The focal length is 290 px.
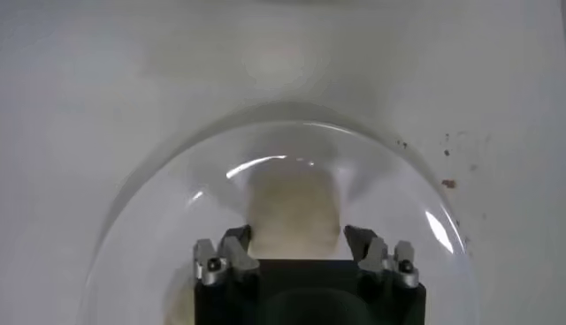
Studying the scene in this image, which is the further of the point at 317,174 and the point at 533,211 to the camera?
the point at 533,211

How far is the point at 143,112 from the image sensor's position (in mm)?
243

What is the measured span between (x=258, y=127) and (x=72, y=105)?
0.16m

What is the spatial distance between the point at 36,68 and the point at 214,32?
148 mm

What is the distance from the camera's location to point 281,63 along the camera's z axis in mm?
259

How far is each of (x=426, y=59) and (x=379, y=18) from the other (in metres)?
0.06

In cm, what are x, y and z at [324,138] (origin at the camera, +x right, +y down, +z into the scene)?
(3.0, -2.0, 23.1)

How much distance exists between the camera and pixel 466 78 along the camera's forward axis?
28.0 centimetres

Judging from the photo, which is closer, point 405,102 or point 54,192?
point 54,192

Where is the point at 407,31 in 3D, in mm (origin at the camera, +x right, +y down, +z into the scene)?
(116, -127, 276)

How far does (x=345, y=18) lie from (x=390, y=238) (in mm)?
204

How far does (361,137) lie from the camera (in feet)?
0.76

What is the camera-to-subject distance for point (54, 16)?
24.0 centimetres

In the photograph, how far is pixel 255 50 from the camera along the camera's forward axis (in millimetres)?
257

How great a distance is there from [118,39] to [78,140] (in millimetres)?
92

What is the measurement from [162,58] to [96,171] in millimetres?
109

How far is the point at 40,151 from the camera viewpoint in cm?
23.2

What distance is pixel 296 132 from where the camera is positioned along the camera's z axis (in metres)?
0.23

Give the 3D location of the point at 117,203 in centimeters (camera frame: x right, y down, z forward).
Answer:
(-13.9, 3.3, 23.6)

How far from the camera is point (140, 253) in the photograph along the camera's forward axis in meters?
0.23
